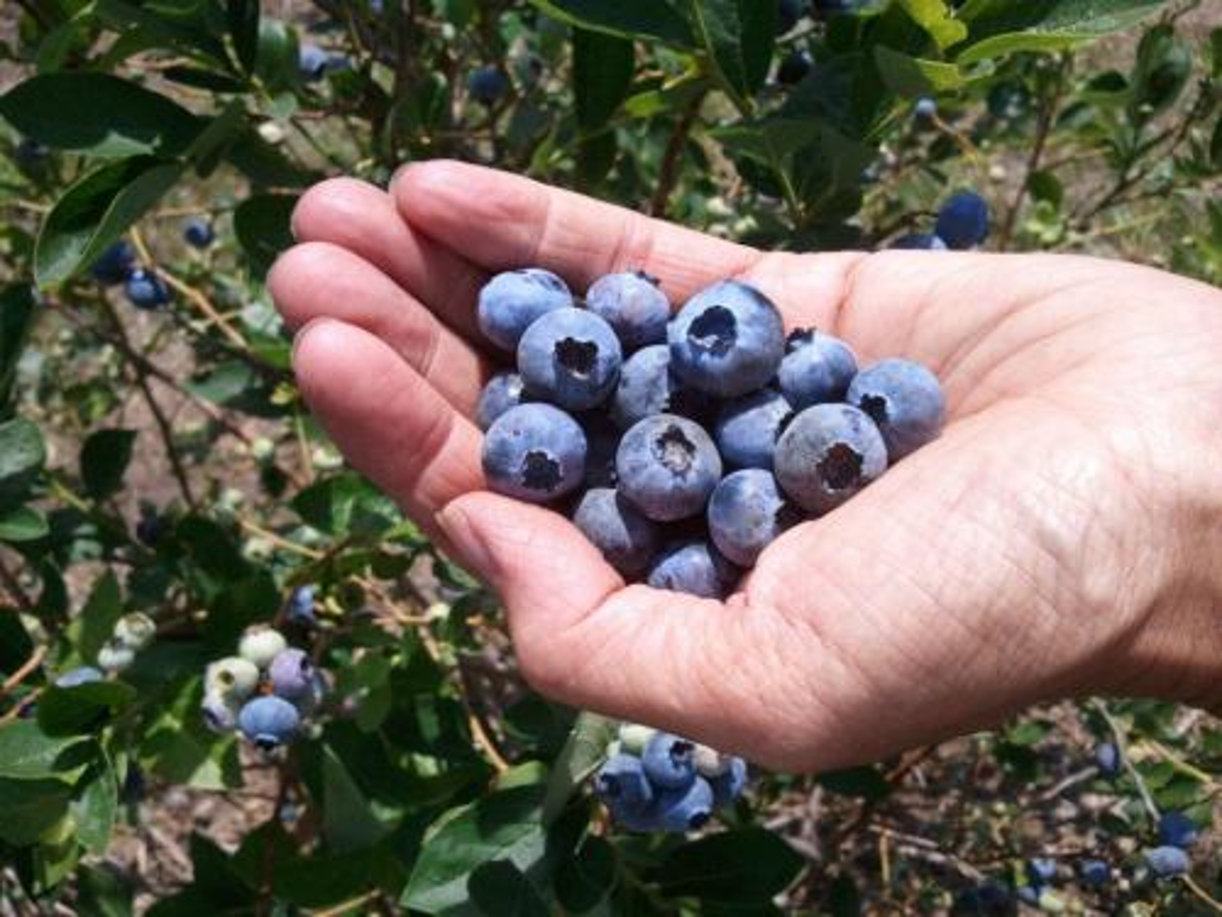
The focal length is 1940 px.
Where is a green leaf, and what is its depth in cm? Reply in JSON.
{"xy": [731, 869], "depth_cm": 52.7}
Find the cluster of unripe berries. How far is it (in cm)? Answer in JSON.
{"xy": [665, 781], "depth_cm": 49.4}
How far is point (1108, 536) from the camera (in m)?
0.43
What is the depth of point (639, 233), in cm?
53.9
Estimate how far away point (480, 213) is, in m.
0.52
